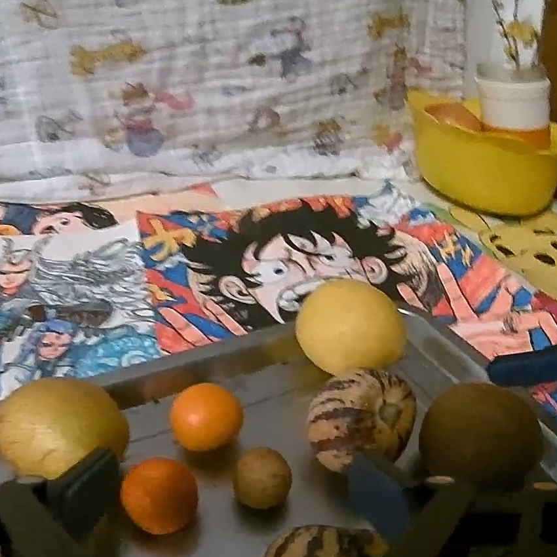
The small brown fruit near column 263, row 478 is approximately 27 millimetres in width.
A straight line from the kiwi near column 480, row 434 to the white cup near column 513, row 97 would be 380 millimetres long.
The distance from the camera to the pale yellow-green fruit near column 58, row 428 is 192 millimetres.
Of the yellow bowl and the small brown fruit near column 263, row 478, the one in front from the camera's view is the small brown fruit.
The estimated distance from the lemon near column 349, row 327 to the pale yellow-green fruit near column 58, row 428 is 156 millimetres.
